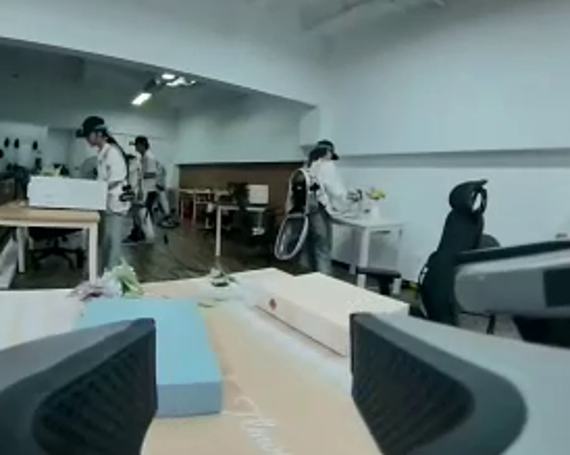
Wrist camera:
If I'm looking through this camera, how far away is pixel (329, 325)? roughly 2.2 feet
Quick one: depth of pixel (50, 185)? roughly 6.7 feet
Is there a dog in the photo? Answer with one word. No
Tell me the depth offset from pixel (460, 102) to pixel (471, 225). roughly -4.5 feet
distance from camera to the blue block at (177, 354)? roughly 1.6 feet
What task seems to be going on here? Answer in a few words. Handling boxes on a table
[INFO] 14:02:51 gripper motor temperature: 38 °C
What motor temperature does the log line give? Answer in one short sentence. The gripper motor temperature is 38 °C.
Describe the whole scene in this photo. The view looks out between two dark gripper jaws over a table with boxes and some flowers on it. Beyond it is a large room with pale walls, where people in caps stand near other tables. A black office chair is on the right.
